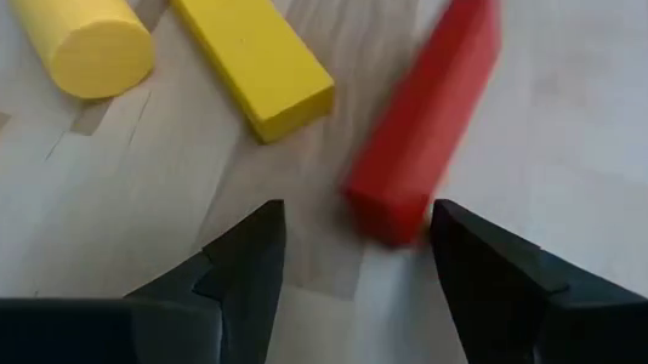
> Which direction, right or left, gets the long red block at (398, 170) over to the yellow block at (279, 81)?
left
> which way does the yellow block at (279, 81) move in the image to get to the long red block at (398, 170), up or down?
down
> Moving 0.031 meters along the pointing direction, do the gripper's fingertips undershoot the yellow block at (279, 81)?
No.
